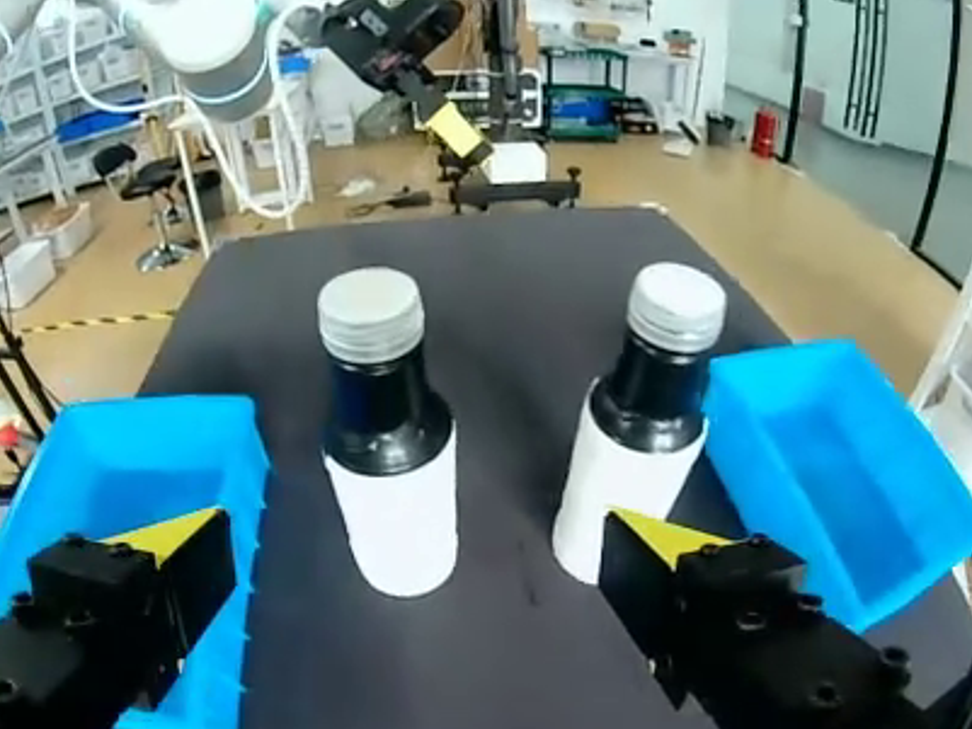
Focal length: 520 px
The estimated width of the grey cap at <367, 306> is 0.037 m.
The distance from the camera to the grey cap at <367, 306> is 0.183 m.
